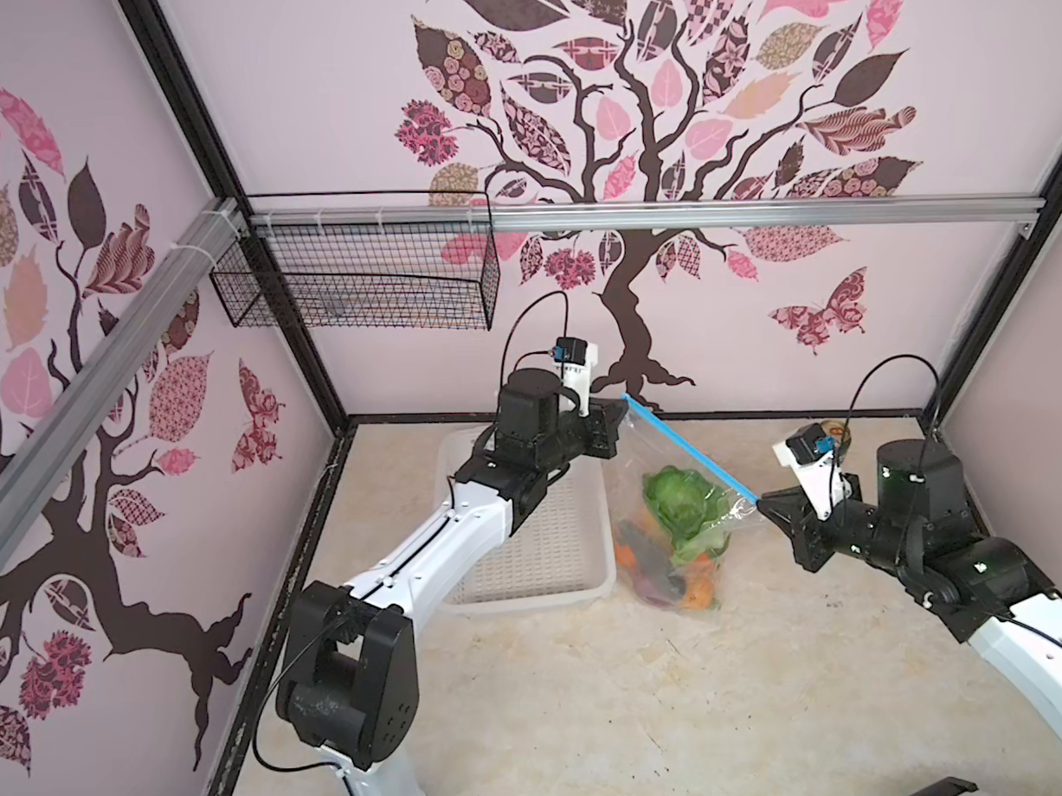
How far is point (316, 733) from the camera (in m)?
0.49
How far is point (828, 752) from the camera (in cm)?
84.7
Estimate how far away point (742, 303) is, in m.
1.09
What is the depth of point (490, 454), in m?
0.69
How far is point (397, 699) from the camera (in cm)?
49.5
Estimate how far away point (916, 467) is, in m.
0.54
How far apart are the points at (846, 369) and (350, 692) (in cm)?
104.2
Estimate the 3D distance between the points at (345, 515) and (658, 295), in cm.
66.8
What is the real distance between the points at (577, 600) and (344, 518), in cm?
48.6
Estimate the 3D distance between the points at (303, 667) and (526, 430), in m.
0.30
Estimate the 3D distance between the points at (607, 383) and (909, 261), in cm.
56.7
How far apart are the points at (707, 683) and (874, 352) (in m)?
0.70
